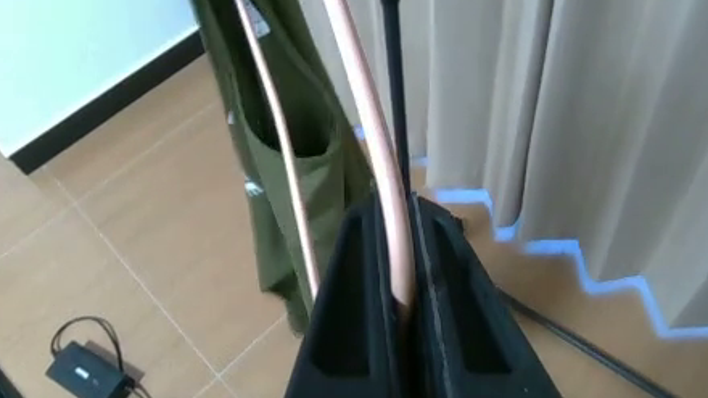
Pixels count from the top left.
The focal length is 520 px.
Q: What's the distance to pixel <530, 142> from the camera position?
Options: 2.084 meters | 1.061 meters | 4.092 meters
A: 1.061 meters
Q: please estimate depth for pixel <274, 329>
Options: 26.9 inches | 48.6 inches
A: 48.6 inches
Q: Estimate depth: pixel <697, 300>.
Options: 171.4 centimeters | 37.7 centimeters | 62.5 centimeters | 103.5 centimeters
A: 103.5 centimeters
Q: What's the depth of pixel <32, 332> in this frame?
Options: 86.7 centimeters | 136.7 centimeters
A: 136.7 centimeters
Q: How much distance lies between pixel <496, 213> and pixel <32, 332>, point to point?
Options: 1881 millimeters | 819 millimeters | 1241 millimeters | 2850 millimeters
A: 1241 millimeters
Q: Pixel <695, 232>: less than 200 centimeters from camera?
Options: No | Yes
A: Yes
